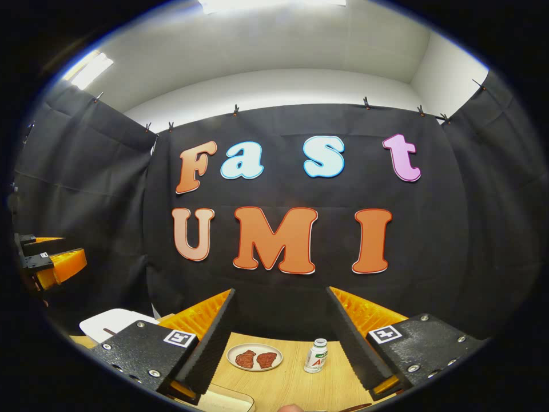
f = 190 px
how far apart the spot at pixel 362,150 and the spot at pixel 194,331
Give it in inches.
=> 35.1 in.
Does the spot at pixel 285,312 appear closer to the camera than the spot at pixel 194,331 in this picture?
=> No.
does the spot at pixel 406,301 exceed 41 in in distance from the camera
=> No.
